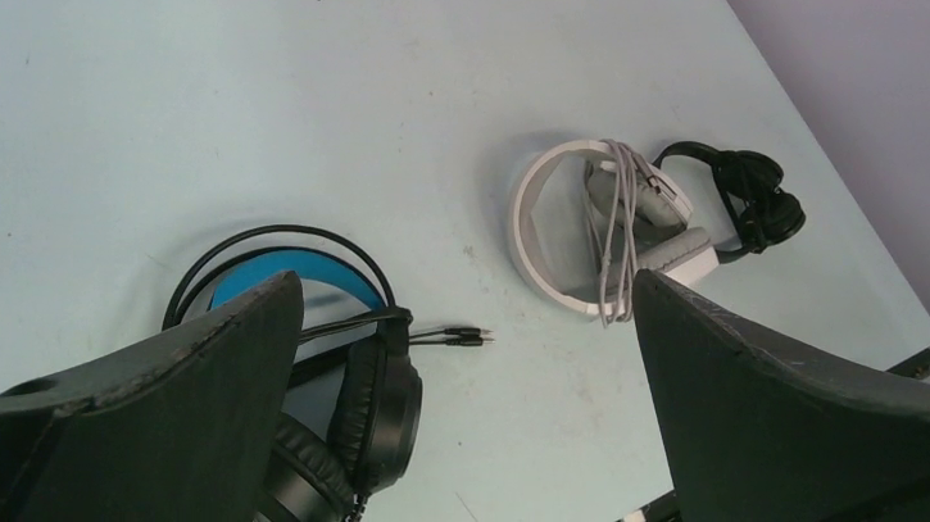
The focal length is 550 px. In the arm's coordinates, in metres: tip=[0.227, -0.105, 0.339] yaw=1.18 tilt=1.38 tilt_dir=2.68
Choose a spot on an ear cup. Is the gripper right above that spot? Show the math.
Ear cup: pixel (350, 418)
Going straight down, the gripper lands at: (352, 411)
Offset right in the picture ≈ -0.001 m
Offset up in the picture ≈ -0.005 m
Picture right, in the arm's axes = (cos(yaw), sin(yaw)) = (cos(1.18), sin(1.18)) = (0.381, 0.925)
Picture up, in the arm's axes = (-sin(yaw), cos(yaw)) = (-0.925, 0.381)
Move = offset right × picture right + offset up × picture up = -0.001 × (0.381, 0.925) + (-0.005) × (-0.925, 0.381) = (0.004, -0.003) m
New position = tip + move = (0.227, -0.105) + (0.004, -0.003) = (0.231, -0.108) m
Length of the move = √(0.004² + (-0.003)²) = 0.005 m
Lined up (within 0.02 m)? 0.005 < 0.02, so yes
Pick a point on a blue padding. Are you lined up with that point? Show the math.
Blue padding: pixel (316, 268)
Going straight down, the gripper lands at: (352, 411)
Offset right in the picture ≈ -0.033 m
Offset up in the picture ≈ 0.115 m
Picture right, in the arm's axes = (cos(yaw), sin(yaw)) = (cos(1.18), sin(1.18)) = (0.381, 0.925)
Picture up, in the arm's axes = (-sin(yaw), cos(yaw)) = (-0.925, 0.381)
Move = offset right × picture right + offset up × picture up = -0.033 × (0.381, 0.925) + 0.115 × (-0.925, 0.381) = (-0.119, 0.013) m
New position = tip + move = (0.227, -0.105) + (-0.119, 0.013) = (0.108, -0.092) m
Length of the move = √((-0.119)² + 0.013²) = 0.120 m
Lined up (within 0.02 m)? 0.120 ≥ 0.02, so no
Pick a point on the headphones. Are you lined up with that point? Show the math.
Headphones: pixel (679, 255)
Going straight down, the gripper lands at: (352, 411)
Offset right in the picture ≈ 0.276 m
Offset up in the picture ≈ 0.144 m
Picture right, in the arm's axes = (cos(yaw), sin(yaw)) = (cos(1.18), sin(1.18)) = (0.381, 0.925)
Picture up, in the arm's axes = (-sin(yaw), cos(yaw)) = (-0.925, 0.381)
Move = offset right × picture right + offset up × picture up = 0.276 × (0.381, 0.925) + 0.144 × (-0.925, 0.381) = (-0.028, 0.310) m
New position = tip + move = (0.227, -0.105) + (-0.028, 0.310) = (0.199, 0.205) m
Length of the move = √((-0.028)² + 0.310²) = 0.311 m
Lined up (within 0.02 m)? 0.311 ≥ 0.02, so no
